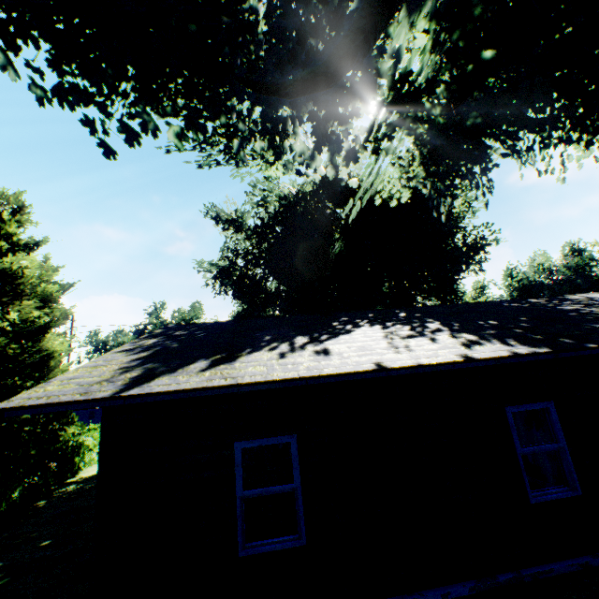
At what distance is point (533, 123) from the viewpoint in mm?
6582

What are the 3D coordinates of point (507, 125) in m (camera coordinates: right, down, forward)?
(4.86, -4.05, 6.99)

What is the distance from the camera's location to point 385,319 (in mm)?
8789

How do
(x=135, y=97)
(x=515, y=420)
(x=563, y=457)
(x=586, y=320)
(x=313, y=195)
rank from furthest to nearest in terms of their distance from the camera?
1. (x=313, y=195)
2. (x=515, y=420)
3. (x=135, y=97)
4. (x=586, y=320)
5. (x=563, y=457)

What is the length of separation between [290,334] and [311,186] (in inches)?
845

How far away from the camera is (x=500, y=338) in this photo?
561 cm

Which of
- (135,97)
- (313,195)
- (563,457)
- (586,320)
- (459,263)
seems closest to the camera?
(563,457)

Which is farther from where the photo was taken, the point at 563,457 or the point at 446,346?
the point at 563,457

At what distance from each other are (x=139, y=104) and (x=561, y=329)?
1005 centimetres

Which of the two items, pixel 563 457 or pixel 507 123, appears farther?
pixel 507 123

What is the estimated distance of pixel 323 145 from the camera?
4379 millimetres

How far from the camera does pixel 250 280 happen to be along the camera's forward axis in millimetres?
27578

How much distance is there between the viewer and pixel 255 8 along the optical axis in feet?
19.5

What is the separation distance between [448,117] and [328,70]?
36.0 feet

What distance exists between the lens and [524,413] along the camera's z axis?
8641 mm

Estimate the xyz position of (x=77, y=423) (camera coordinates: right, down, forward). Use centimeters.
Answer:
(-1286, 717, 1733)

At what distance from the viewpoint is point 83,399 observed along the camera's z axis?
12.1 ft

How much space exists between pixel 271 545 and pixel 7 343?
14.8 meters

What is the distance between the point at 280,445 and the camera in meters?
14.1

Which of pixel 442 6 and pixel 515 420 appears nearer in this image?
pixel 442 6

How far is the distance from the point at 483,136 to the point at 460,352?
803 centimetres

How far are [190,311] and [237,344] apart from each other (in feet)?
242

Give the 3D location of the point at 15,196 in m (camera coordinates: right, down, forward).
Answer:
(-13.36, -4.86, 14.09)
